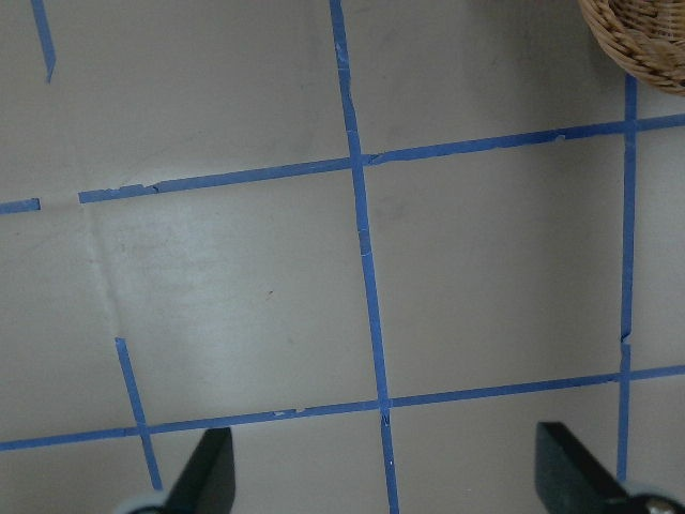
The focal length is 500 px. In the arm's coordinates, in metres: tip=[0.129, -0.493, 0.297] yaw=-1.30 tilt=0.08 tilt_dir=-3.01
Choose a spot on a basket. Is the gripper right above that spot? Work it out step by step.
Basket: at (657, 56)
Spot straight below the gripper: (362, 257)
Offset right in the image ~ 0.209 m
Offset up in the image ~ 0.155 m
Image right, in the arm's axes = (cos(yaw), sin(yaw)) = (cos(-1.30), sin(-1.30)) = (0.267, -0.964)
Image up, in the arm's axes = (-sin(yaw), cos(yaw)) = (0.964, 0.267)
Move = offset right * image right + offset up * image up = 0.209 * (0.267, -0.964) + 0.155 * (0.964, 0.267) = (0.205, -0.160) m
Target = tip + move = (0.129, -0.493) + (0.205, -0.160) = (0.334, -0.653) m
Distance to move = sqrt(0.205**2 + (-0.160)**2) = 0.260 m
Lined up (within 0.02 m)? 0.260 >= 0.02, so no
